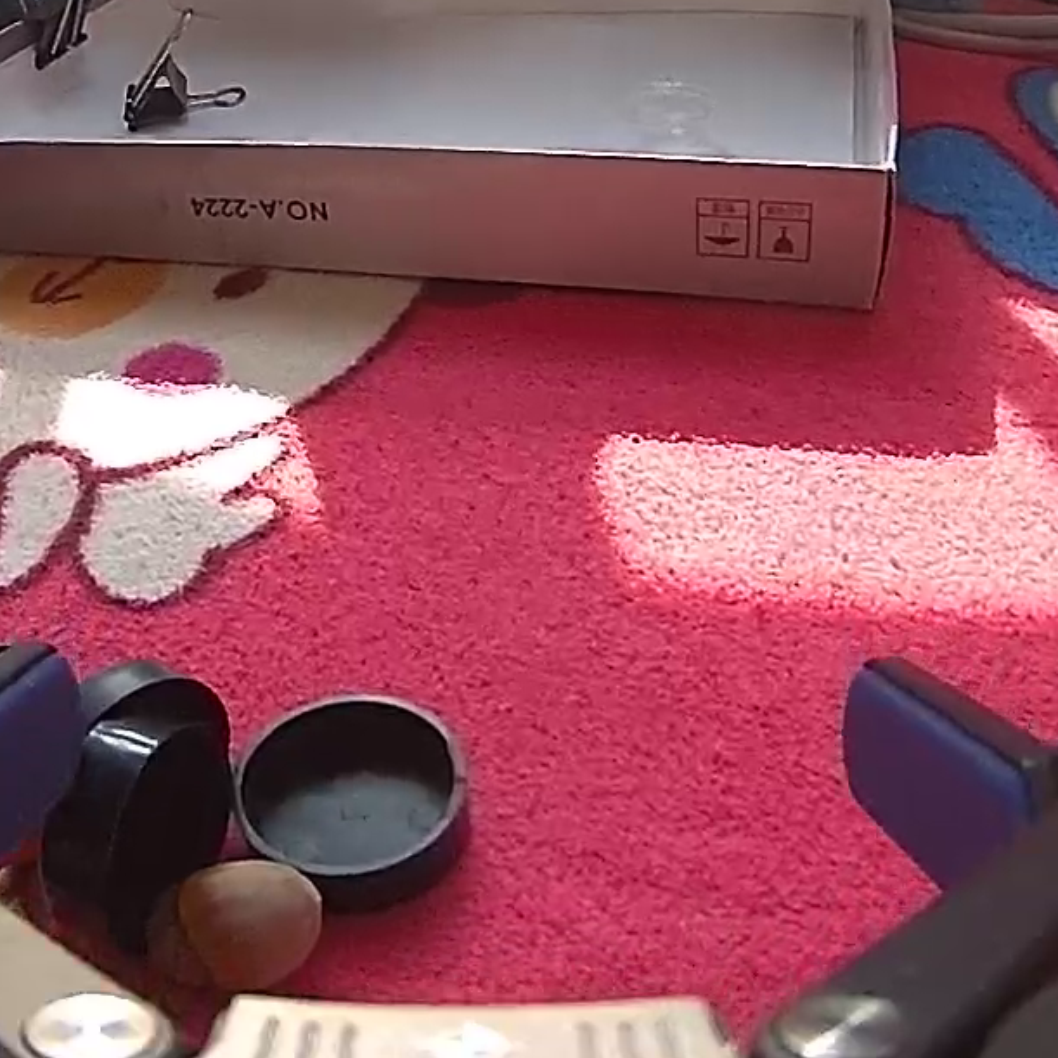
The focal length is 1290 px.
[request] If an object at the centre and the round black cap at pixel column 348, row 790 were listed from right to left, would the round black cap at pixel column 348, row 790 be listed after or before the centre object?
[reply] after
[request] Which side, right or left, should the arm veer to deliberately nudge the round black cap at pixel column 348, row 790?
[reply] left
